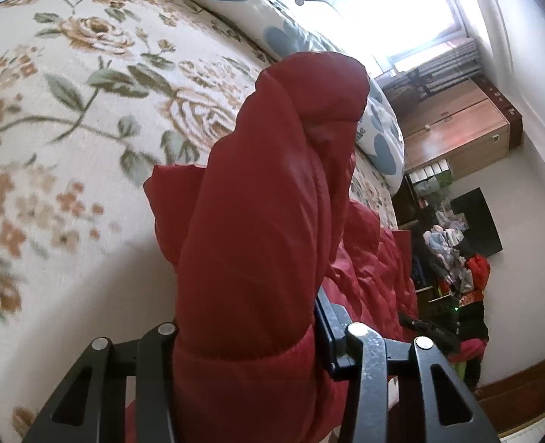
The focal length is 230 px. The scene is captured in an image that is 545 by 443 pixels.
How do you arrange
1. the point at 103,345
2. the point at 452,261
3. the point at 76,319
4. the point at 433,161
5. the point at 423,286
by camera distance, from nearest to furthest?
the point at 103,345
the point at 76,319
the point at 452,261
the point at 423,286
the point at 433,161

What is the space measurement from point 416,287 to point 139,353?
82.05 inches

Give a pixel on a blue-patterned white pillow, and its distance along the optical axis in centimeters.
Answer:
[311,40], 64.4 centimeters

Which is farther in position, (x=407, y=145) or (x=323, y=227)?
(x=407, y=145)

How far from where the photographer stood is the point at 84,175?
0.160 metres

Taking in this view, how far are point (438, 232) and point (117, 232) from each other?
6.758 ft

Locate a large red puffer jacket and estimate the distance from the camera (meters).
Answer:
[269,211], 0.074 meters

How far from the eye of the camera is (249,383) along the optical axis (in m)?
0.061

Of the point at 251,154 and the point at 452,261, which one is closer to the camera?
the point at 251,154

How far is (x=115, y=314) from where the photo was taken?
0.145 meters

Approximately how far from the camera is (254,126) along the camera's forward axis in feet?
0.277

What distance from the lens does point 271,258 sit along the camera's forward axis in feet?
0.233

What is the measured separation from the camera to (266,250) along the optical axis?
0.233 feet

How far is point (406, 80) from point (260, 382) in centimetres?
264.5

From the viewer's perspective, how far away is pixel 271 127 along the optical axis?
0.276ft

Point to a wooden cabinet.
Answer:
[455,128]

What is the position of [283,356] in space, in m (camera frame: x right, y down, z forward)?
(0.004, 0.045, 0.068)

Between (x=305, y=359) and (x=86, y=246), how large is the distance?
180 millimetres

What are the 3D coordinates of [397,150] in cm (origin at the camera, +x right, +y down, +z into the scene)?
(68.8, -39.1, 111.5)

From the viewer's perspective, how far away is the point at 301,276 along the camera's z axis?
0.074 meters

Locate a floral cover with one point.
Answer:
(64, 135)
